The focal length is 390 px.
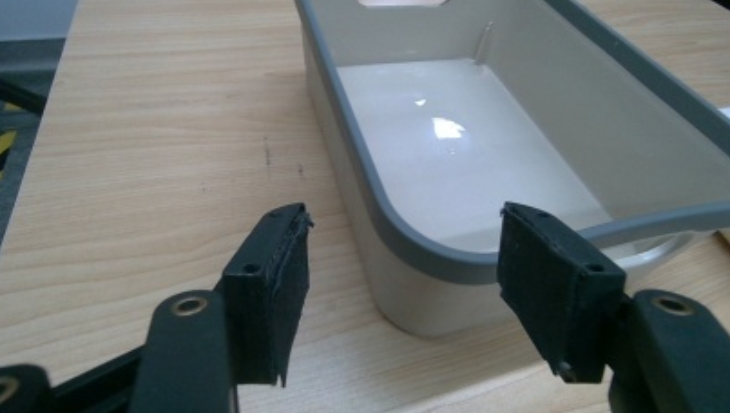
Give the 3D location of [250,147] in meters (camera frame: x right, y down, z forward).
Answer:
(-0.081, -0.042, 0.280)

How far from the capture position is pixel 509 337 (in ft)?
0.681

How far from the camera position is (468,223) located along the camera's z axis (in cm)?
25.4

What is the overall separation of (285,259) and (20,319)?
0.192 m

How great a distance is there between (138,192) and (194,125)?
0.069 meters

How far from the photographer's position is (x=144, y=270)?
8.36 inches

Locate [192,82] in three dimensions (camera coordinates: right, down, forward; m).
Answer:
(-0.141, -0.102, 0.321)

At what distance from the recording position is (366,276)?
22.1 centimetres

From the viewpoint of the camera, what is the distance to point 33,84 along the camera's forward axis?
121.2 centimetres

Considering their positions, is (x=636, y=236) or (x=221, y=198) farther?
(x=221, y=198)

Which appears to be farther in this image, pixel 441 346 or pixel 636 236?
pixel 441 346

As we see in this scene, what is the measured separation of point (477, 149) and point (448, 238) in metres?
0.090

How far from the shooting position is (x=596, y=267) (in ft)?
0.238

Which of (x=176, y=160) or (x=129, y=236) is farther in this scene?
(x=176, y=160)

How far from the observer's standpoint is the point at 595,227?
143 millimetres

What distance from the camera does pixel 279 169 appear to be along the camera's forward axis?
0.269 metres

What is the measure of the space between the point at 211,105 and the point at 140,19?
15.8cm

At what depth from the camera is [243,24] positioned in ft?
1.271

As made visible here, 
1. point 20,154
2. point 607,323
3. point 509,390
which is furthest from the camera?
point 20,154

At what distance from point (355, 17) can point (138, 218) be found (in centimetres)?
22.4

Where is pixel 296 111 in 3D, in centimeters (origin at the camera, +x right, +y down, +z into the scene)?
(-5.4, -7.5, 31.0)

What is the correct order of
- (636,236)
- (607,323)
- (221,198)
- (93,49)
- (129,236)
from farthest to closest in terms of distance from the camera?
(93,49), (221,198), (129,236), (636,236), (607,323)

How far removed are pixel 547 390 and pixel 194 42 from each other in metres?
0.383
